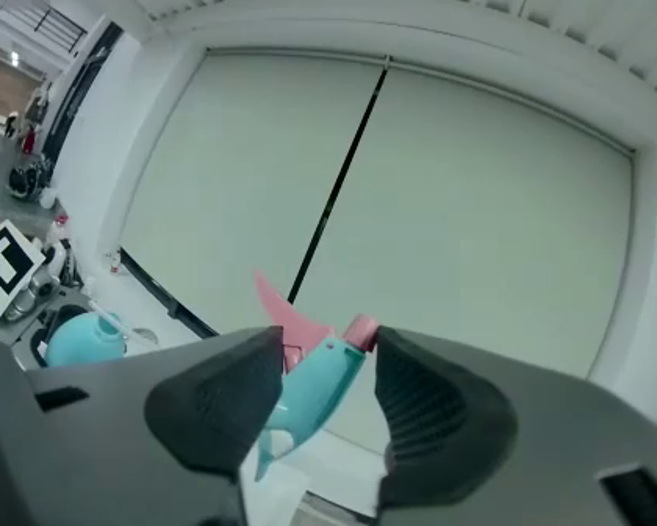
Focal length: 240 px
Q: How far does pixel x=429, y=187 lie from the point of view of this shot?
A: around 44.4 inches
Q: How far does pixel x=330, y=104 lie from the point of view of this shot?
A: around 49.4 inches
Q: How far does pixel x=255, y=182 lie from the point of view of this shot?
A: around 55.3 inches
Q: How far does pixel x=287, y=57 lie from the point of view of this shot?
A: around 51.9 inches
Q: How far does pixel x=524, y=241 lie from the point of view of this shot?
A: around 39.9 inches
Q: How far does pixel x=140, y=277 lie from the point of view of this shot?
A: around 70.8 inches
